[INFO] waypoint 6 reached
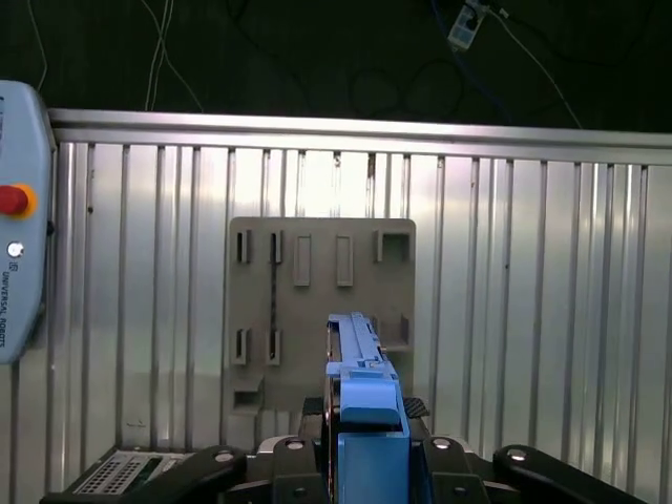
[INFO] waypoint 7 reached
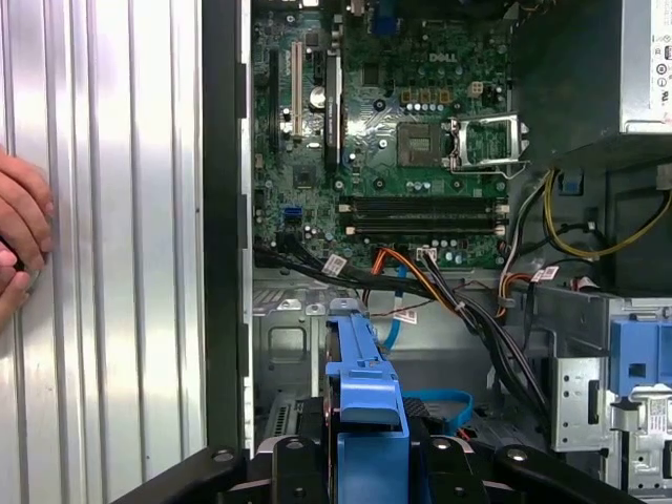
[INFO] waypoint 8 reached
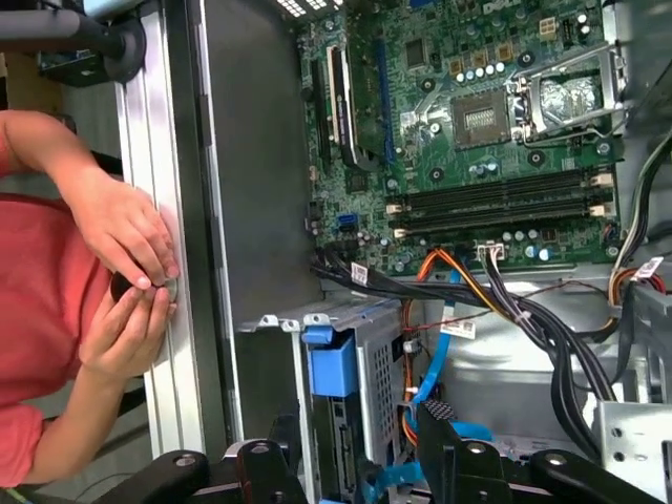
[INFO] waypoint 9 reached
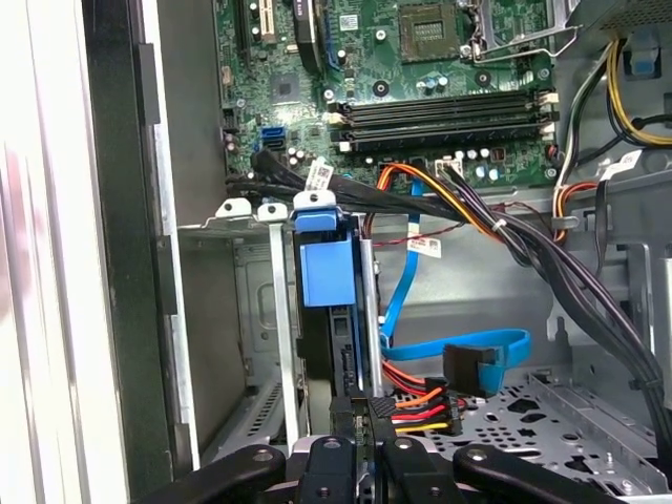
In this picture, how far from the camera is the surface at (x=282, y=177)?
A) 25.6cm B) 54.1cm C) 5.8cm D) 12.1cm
A)
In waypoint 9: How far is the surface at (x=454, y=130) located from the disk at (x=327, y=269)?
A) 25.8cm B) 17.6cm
B)
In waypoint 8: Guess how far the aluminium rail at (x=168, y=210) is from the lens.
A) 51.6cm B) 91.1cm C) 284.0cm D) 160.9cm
A)
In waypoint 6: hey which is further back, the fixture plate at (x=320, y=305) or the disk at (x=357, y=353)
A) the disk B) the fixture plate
B)
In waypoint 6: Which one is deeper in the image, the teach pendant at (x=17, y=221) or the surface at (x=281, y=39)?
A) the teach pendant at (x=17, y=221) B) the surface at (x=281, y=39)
B)
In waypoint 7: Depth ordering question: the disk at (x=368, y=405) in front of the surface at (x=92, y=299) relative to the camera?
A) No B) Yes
B)
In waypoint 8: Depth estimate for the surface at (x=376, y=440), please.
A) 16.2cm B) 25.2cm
B)
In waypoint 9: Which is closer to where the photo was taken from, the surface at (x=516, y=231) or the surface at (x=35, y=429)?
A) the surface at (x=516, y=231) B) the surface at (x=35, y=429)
A)
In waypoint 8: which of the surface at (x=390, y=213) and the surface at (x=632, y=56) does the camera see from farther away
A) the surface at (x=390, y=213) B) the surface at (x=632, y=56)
A)
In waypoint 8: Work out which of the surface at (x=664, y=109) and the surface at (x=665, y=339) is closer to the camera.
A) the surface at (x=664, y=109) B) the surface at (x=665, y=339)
B)
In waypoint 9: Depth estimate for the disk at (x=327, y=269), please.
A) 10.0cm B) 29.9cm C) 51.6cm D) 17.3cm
D)
